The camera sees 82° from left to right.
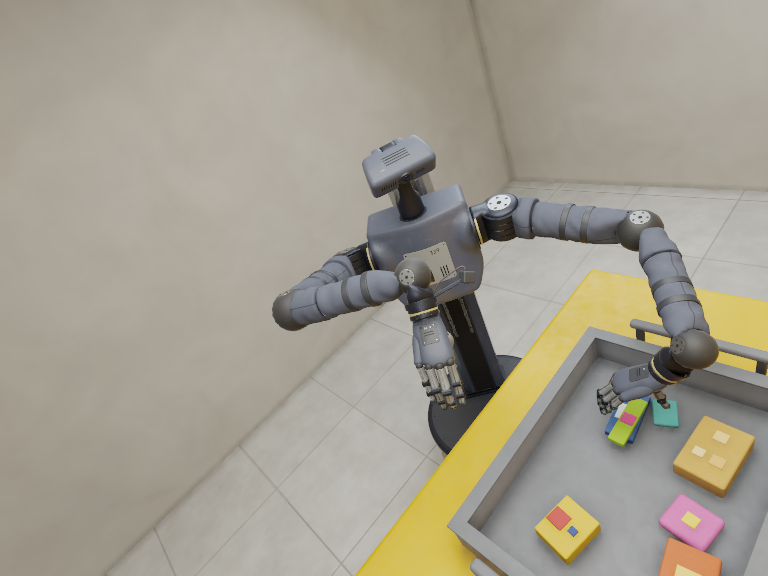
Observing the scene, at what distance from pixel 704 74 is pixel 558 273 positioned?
125.8 cm

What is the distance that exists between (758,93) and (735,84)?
112 millimetres

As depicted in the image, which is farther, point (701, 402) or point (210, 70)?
point (210, 70)

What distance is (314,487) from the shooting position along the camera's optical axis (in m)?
2.09

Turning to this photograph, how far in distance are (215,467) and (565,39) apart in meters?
3.23

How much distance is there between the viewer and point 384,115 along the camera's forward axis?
8.741 feet

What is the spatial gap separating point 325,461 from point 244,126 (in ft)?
5.54

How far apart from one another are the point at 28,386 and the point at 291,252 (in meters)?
1.29

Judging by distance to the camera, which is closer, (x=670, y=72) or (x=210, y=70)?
(x=210, y=70)

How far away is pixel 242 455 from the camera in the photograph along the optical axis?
2.43m

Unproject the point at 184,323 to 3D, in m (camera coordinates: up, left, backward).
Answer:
(-0.173, 0.975, -2.149)

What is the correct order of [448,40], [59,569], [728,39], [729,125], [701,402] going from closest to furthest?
[701,402]
[59,569]
[728,39]
[729,125]
[448,40]

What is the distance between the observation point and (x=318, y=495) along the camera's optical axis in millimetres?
2050

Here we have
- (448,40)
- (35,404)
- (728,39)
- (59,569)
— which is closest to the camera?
(35,404)

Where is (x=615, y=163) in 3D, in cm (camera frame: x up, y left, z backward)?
(83.7, -155.6, -295.5)

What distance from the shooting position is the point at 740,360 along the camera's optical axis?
3.438 feet

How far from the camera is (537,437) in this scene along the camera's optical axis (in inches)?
41.37

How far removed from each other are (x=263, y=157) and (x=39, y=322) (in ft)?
3.95

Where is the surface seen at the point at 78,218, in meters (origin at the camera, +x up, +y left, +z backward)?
(0.281, 1.237, -1.781)

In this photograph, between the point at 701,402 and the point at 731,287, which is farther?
the point at 731,287

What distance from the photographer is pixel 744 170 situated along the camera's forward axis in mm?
2468

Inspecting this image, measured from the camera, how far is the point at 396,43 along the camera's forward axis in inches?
102.70

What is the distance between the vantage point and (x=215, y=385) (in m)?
2.32
